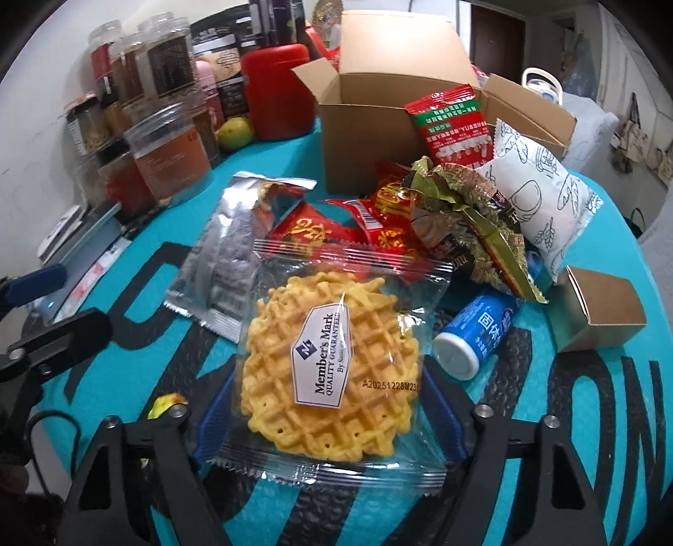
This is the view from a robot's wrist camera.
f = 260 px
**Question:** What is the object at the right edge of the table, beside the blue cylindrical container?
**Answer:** It is a small brown cardboard carton.

**Question:** Looking at this photo, what's the depth of the open cardboard box @ (361, 139) in inches? A rough figure will do. Say it as you would aloud.
**Answer:** seven inches

**Question:** How much more remote from the camera is the point at (312, 185) than the blue tube @ (475, 336) in inches? A rough figure will do. Say it as you would aloud.
**Answer:** three inches

**Question:** Depth to the red-green sachet @ (454, 122), please. In inches, please. A rough figure will do. Say it as you would aloud.
**Answer:** six inches

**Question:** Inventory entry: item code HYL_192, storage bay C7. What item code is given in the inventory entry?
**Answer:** The item code given is HYL_192.

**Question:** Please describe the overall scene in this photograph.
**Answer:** A robotic gripper is positioned over a table with a turquoise covering that bears large black lettering, and a waffle in a clear wrapper is at the front. Behind it lie assorted snack packets, a blue cylindrical container, a small brown carton and an open cardboard box. Several jars stand on the left side of the table.

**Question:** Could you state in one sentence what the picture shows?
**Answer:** The picture shows a gripper at a turquoise-covered table holding a packaged waffle, various snack packets, jars and cardboard boxes.

**Question:** I'd like to know which is nearer the camera: the lime @ (236, 132) or the green-gold wrapper @ (475, 219).
**Answer:** the green-gold wrapper

